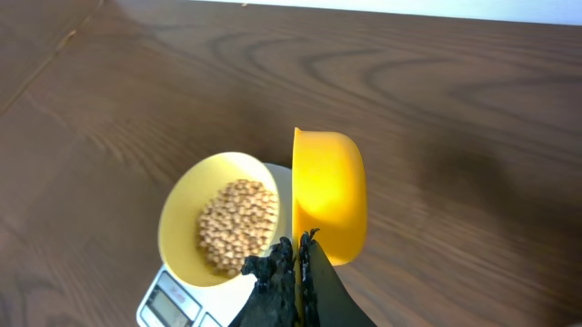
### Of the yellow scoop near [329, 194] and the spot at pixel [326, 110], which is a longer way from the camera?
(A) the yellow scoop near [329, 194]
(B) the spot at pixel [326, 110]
(B) the spot at pixel [326, 110]

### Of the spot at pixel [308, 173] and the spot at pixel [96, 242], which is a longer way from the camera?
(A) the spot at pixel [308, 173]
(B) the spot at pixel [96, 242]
(B) the spot at pixel [96, 242]

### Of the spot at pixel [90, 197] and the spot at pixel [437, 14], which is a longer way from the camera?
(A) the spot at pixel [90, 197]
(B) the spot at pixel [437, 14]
(A) the spot at pixel [90, 197]

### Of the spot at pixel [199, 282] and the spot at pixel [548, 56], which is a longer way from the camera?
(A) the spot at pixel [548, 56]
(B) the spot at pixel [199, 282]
(A) the spot at pixel [548, 56]

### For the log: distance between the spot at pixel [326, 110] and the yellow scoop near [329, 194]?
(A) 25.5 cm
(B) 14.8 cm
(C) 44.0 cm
(A) 25.5 cm

